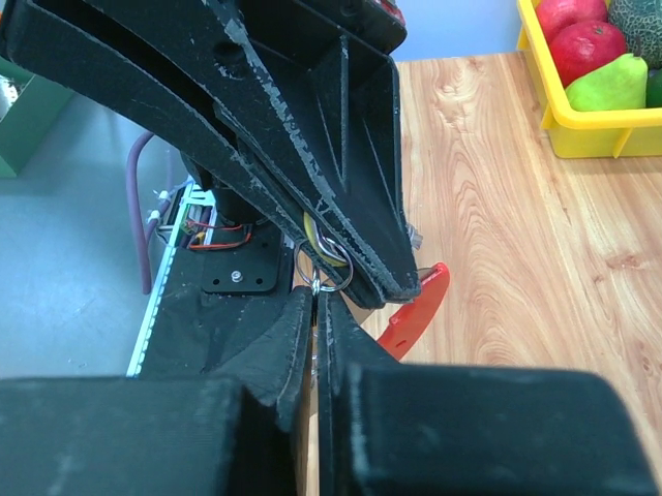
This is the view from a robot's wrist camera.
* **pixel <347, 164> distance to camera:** 0.128 metres
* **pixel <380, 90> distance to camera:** 0.148 metres
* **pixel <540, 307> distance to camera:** 0.364 metres
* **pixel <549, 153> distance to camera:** 0.463 metres
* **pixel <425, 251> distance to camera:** 0.408 metres
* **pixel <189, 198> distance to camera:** 0.474 metres
